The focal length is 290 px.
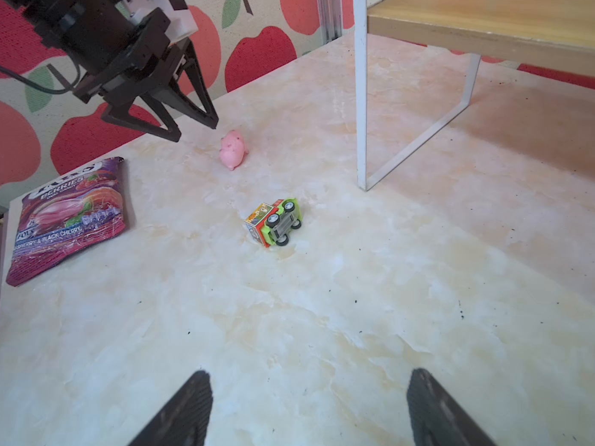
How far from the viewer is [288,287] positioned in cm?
26.4

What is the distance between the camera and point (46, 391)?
0.247 metres

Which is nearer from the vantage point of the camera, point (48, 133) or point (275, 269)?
point (275, 269)

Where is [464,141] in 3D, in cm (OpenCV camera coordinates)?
(20.4, -9.3, 34.4)

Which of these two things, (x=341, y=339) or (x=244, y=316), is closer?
(x=341, y=339)

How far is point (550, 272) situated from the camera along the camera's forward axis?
225mm

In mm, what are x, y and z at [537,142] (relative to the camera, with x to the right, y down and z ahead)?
(274, -85, 317)

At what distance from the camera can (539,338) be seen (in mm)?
199

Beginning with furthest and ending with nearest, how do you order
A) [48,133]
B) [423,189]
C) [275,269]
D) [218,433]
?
1. [48,133]
2. [423,189]
3. [275,269]
4. [218,433]

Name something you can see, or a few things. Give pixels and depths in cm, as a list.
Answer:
- purple snack packet [68,218]: 34.2 cm

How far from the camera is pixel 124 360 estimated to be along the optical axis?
0.251 metres

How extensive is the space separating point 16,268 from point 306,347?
1.088 ft

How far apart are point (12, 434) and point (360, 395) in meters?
0.271

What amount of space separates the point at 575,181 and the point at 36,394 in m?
0.526

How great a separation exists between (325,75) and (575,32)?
42.9cm

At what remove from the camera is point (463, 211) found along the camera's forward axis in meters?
0.279

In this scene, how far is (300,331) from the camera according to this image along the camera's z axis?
23.6cm

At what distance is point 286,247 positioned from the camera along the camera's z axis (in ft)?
0.961
